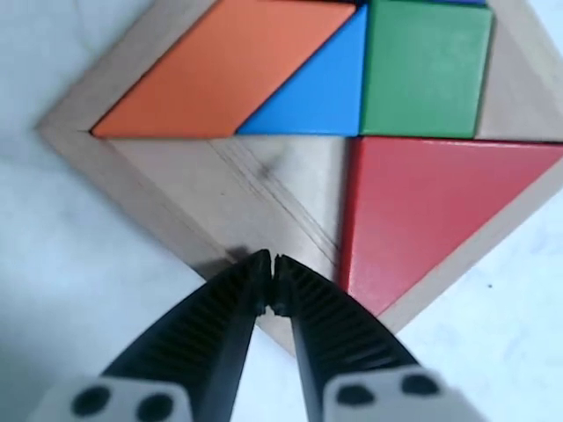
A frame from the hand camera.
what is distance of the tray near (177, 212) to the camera 122 mm.
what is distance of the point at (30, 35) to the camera 103 mm.
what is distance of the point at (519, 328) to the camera 156 mm.
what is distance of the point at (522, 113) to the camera 131 mm.
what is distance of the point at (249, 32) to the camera 104 mm.
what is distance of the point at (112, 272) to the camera 122 mm.
